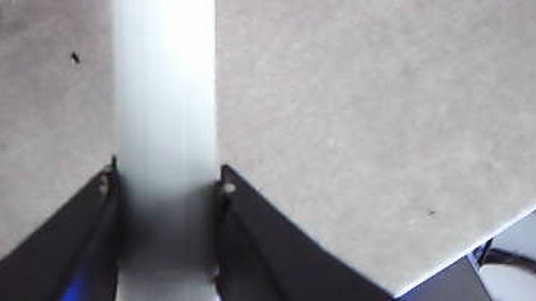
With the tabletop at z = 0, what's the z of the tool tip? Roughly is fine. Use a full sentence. To bring its tips level with the tabletop, the hand must descend 17 cm.
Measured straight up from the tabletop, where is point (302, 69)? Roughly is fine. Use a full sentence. Point (302, 69) is 0 cm above the tabletop.
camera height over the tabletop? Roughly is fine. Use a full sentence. The camera is 30 cm above the tabletop.
